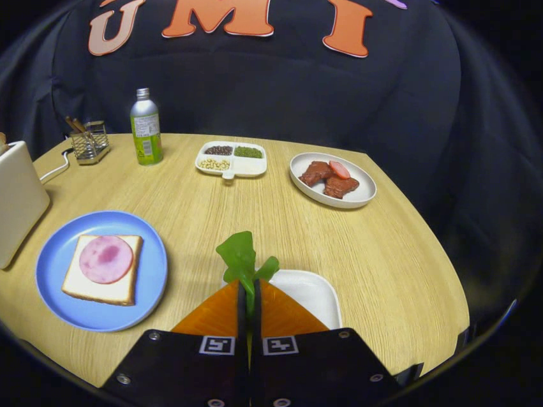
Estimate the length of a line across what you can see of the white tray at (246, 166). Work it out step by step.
Physical size ≈ 16.3 cm
Edge pixels: (195, 160), (266, 160)
Size in pixels = 266 − 195 = 71 px
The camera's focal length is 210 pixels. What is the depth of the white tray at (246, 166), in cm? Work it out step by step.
Depth = focal length × physical size / size in pixels = 210 × 16.3 / 71 = 48.2 cm
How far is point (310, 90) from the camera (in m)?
0.563
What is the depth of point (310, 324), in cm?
8.0
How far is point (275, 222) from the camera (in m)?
0.328
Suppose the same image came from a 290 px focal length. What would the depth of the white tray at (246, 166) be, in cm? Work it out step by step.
Depth = focal length × physical size / size in pixels = 290 × 16.3 / 71 = 66.6 cm
